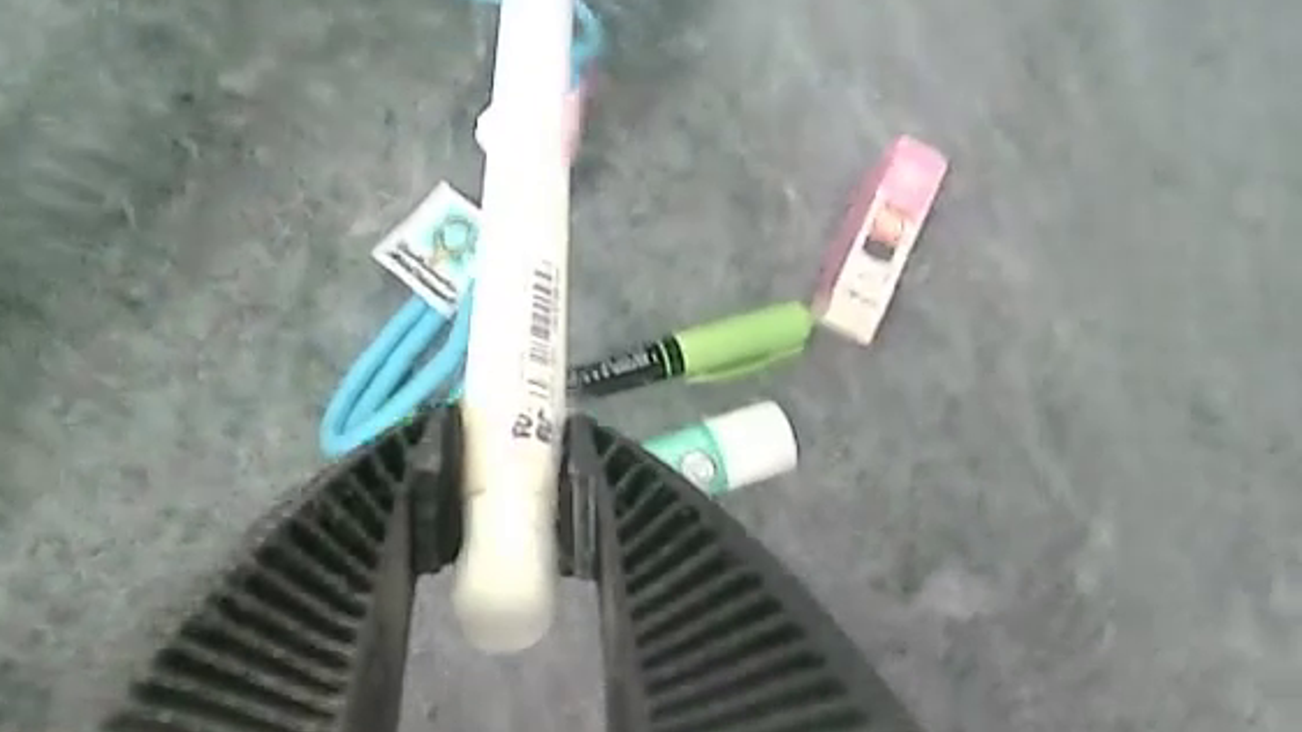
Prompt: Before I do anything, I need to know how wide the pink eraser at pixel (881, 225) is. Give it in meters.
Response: Around 0.02 m, I'd say.

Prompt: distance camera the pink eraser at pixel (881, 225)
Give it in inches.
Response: Roughly 12 in.

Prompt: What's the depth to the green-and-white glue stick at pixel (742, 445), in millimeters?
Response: Close to 284 mm.

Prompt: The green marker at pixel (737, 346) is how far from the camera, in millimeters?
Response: Depth: 295 mm.

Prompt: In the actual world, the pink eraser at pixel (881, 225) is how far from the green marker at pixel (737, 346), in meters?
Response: Roughly 0.06 m in a straight line.

